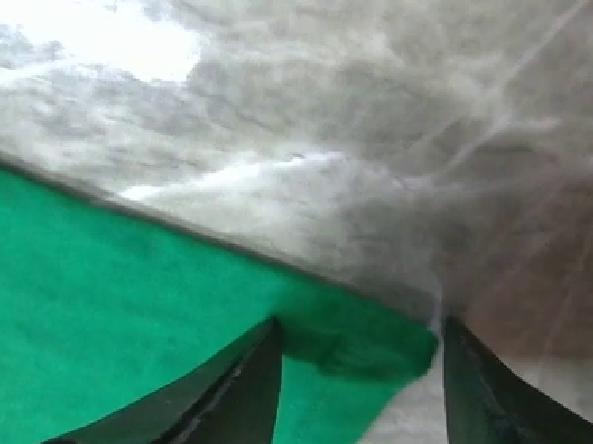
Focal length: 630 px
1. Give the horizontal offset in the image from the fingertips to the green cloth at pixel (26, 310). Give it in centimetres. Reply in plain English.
The side offset from the fingertips to the green cloth works out to 8.3 cm to the left.
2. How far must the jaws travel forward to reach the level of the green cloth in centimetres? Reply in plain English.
The approach-axis offset between the TCP and the green cloth is 0.6 cm.
